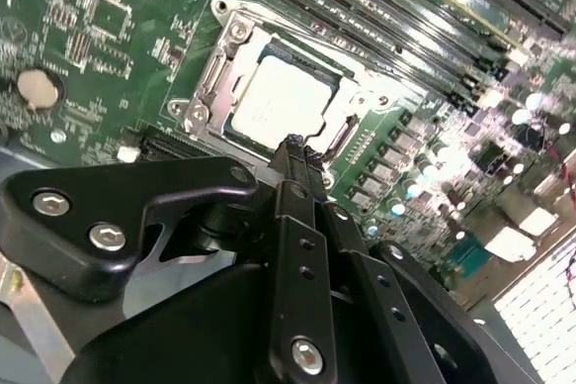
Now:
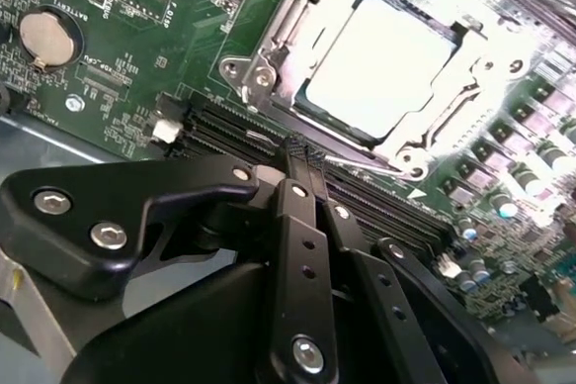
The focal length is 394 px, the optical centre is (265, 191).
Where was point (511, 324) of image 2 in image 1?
hidden
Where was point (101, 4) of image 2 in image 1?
[78, 64]
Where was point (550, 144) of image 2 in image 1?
[422, 156]
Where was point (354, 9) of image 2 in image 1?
[258, 63]
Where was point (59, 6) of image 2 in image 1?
[47, 65]
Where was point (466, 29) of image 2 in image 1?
[341, 76]
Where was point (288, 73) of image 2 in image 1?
[217, 110]
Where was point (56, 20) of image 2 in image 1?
[45, 75]
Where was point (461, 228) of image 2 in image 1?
[367, 226]
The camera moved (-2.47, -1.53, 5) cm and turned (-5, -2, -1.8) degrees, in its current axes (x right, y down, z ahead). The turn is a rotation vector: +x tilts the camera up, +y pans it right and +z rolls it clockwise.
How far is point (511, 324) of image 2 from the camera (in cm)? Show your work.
In image 1: hidden, so can't triangulate
Depth ≈ 22.7 cm
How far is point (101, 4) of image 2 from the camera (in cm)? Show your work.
In image 1: (78, 64)
Lens distortion: small
Corrected for the turn = (78, 64) rotated by (5, 2, 1.8) degrees = (93, 21)
Shift in y = 21 - 4 = 17 px
Pixels from centre = 21 - 191 = -170 px
Depth = (focal length × move down - pixels from centre × move ahead) / shift = (394 × (-1.53) - (-170) × 5) / 17 = (-602.82 - (-850)) / 17 = 247.18 / 17 = 14.5 cm
